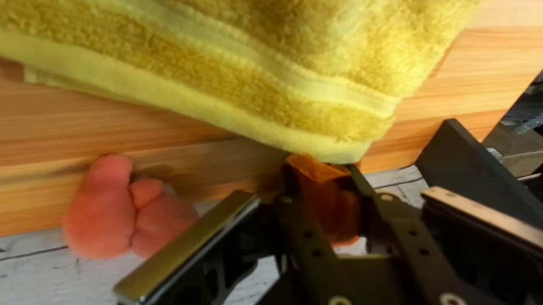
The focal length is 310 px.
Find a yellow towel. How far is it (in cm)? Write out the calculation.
Position in the image: (254, 76)
Edge pixels: (27, 81), (423, 81)
Span in pixels = 423 - 27 = 396 px
Real span ≈ 14.8 cm
Distance = focal length × real span / span in pixels = 310 × 14.8 / 396 = 11.6 cm
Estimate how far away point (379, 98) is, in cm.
12.8
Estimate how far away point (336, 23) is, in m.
0.10
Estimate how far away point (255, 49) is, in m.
0.10
